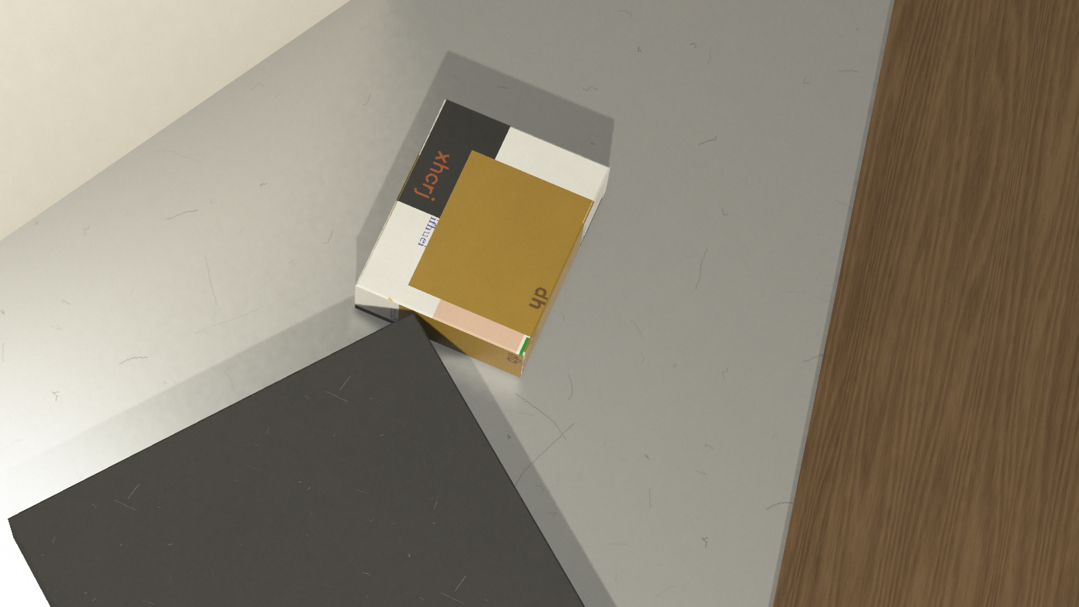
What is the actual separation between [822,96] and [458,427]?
0.226 m

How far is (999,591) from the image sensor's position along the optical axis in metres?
2.417

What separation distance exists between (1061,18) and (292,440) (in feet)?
4.191

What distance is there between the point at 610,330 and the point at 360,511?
13.9 centimetres

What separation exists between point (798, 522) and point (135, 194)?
3.375 ft

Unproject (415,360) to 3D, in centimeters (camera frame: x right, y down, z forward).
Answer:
(-5.0, 2.3, 142.9)

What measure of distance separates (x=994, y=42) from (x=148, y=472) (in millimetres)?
1277

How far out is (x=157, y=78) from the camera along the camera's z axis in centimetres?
143.9

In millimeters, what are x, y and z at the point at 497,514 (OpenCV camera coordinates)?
(-17, 84, 1408)

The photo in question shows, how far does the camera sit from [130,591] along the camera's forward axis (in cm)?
138.9

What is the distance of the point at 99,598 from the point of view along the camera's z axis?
138.7 centimetres

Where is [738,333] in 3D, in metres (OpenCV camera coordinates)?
(0.083, 0.013, 1.471)

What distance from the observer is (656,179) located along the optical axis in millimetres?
1493

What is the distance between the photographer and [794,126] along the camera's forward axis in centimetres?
150.5

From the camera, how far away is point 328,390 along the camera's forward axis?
142.2 cm

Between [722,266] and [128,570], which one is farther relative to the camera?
[722,266]

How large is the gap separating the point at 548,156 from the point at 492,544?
16.9cm

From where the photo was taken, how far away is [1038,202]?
2518mm

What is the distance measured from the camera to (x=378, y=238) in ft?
4.749
